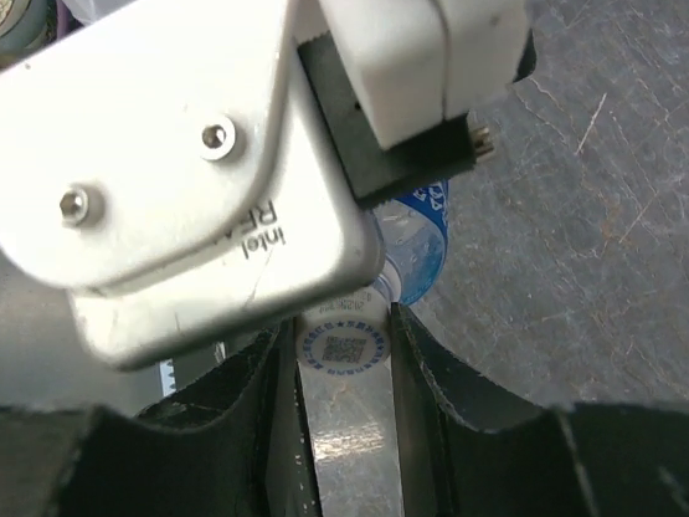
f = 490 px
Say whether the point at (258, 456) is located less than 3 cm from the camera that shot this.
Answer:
No.
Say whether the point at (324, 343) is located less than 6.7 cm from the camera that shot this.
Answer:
No.
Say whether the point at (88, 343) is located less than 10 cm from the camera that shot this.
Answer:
Yes.
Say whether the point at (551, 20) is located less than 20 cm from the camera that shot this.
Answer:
No.
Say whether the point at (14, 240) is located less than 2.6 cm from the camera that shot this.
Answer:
No.
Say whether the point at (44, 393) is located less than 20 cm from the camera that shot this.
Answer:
No.
